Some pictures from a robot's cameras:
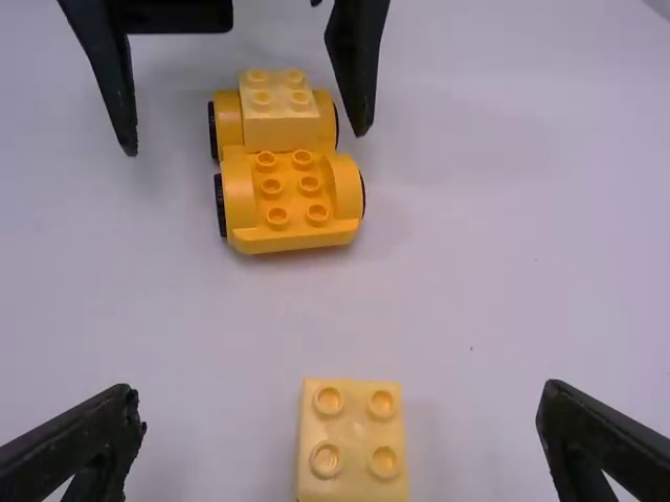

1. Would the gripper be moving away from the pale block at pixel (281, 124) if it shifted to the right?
yes
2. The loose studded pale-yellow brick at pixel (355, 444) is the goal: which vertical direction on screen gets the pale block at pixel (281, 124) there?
down
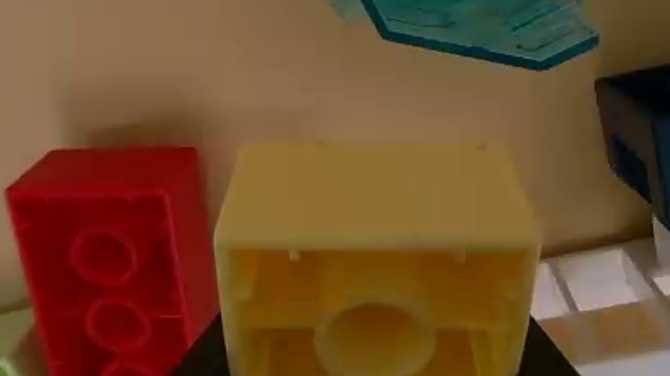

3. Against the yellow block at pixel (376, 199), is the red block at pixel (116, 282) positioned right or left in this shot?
left
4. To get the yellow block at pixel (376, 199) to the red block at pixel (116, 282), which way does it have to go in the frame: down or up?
down
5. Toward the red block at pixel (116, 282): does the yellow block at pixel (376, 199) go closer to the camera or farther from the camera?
farther
